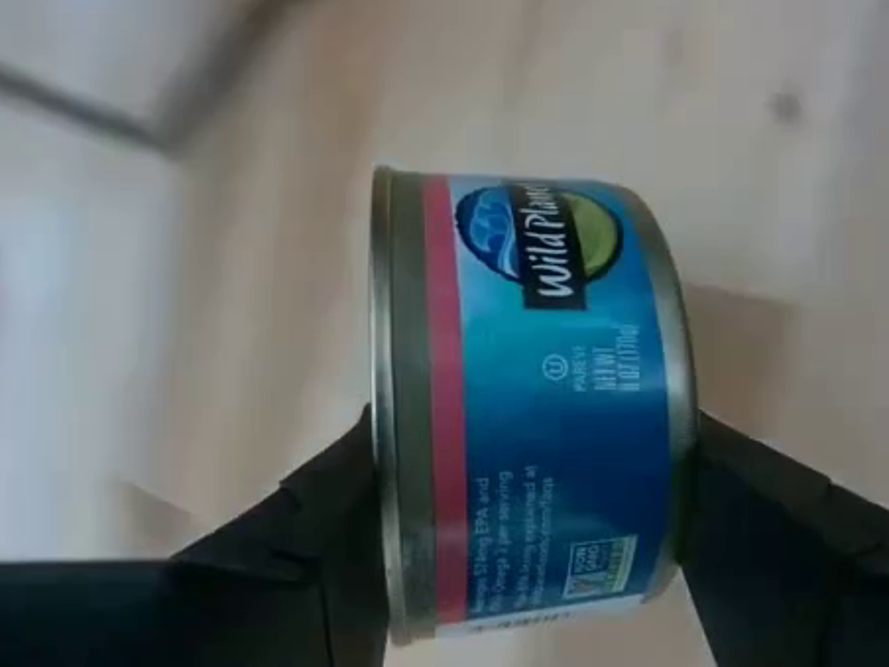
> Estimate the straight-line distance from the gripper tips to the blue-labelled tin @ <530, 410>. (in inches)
1.1 inches
